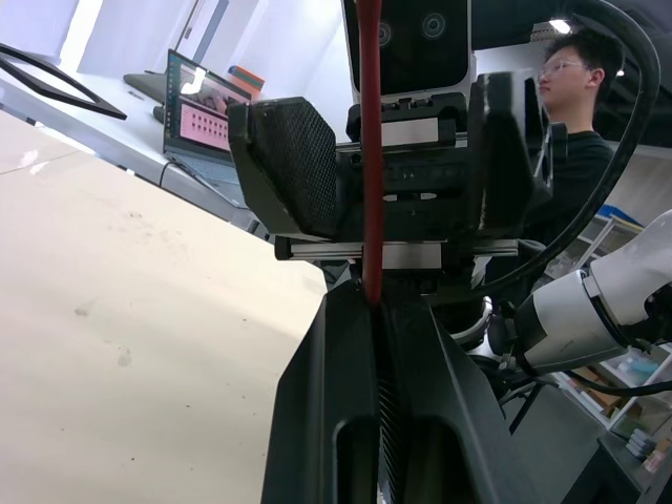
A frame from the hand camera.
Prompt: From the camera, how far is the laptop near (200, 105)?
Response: I'd say 943 millimetres.

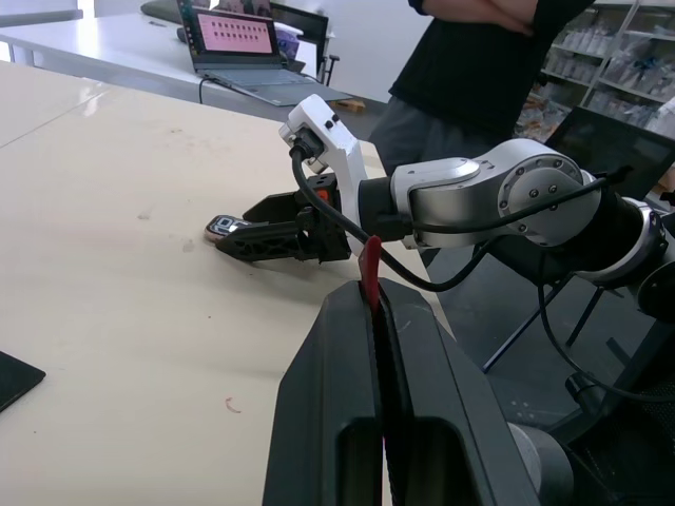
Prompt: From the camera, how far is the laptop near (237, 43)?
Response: I'd say 950 millimetres.

